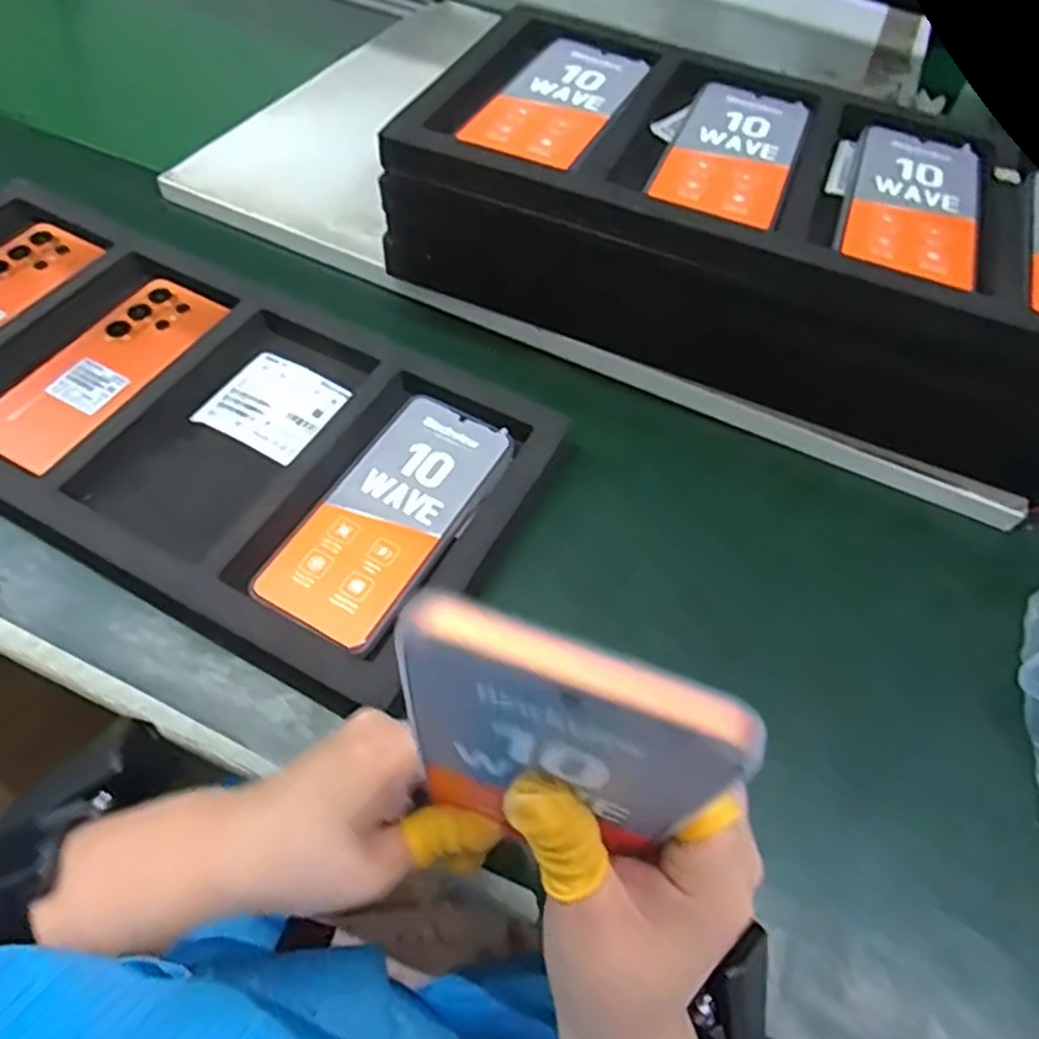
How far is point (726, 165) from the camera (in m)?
0.450
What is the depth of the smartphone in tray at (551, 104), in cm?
47.2
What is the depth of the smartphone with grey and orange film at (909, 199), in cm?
43.9
